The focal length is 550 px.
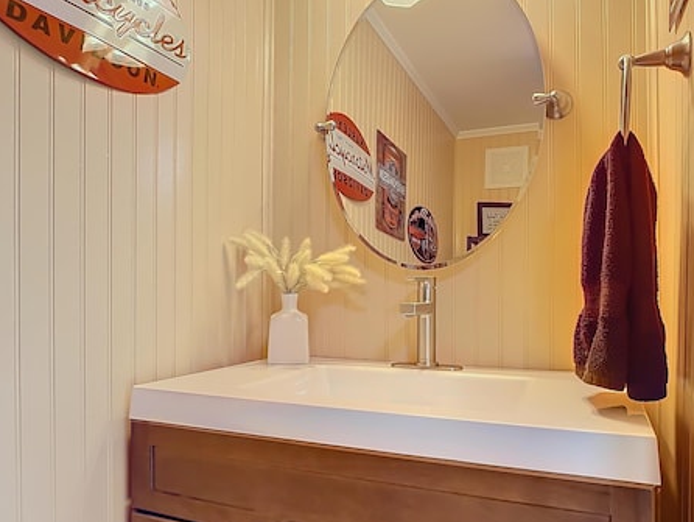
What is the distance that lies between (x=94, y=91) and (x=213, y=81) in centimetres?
36

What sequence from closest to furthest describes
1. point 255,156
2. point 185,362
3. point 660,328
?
point 660,328
point 185,362
point 255,156

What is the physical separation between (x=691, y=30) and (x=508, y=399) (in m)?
0.71

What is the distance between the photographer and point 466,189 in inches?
51.5

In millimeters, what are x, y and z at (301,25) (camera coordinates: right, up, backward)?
(-126, 640, -1540)

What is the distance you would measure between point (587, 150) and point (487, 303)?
15.8 inches

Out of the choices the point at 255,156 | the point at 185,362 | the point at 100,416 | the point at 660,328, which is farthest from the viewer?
the point at 255,156

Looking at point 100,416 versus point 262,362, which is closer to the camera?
point 100,416

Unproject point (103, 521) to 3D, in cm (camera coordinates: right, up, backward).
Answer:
(-45, -48, -98)

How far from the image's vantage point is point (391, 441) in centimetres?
81

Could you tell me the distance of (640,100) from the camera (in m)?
1.17

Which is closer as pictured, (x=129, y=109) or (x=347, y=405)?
(x=347, y=405)

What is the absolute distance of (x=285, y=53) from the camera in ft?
5.10

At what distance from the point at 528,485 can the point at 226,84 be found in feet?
3.65

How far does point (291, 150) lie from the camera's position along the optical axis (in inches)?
60.6

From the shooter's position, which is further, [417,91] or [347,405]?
[417,91]

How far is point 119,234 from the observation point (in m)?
1.05

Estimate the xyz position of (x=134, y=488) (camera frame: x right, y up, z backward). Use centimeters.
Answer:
(-41, -44, -102)

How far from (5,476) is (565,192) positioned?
3.94 feet

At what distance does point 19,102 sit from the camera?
88 centimetres

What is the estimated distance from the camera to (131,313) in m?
1.07

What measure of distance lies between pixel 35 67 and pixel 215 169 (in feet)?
1.53

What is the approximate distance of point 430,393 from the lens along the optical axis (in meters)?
1.19
